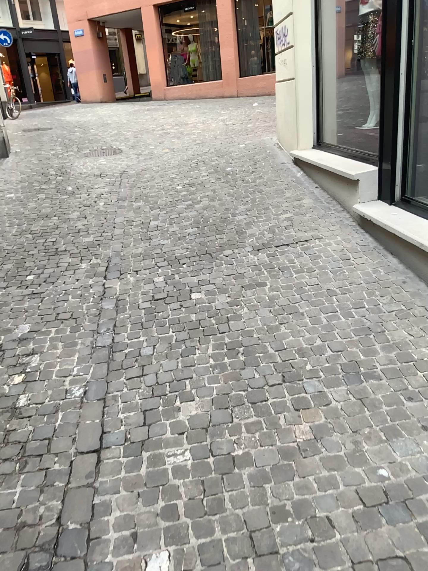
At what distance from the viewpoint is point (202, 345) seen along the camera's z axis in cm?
297

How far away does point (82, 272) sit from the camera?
4184mm

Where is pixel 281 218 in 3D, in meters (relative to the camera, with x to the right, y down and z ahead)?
(0.68, -0.61, 4.76)

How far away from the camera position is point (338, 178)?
497 centimetres

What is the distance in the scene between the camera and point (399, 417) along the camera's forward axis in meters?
2.28

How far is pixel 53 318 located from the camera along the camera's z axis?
3453mm

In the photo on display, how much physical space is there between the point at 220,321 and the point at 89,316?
986mm

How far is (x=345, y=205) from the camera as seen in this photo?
4680 mm

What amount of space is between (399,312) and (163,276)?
184 centimetres

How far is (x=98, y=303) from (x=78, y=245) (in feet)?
4.37

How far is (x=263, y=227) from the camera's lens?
15.1ft

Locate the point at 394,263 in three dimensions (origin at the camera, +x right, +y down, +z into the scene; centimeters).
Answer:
(140, -12, 367)

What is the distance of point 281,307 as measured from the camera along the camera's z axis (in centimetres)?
325

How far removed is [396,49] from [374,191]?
1.16m

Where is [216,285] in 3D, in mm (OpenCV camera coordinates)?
(25, 48, 3656)

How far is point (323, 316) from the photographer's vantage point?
3.09 metres
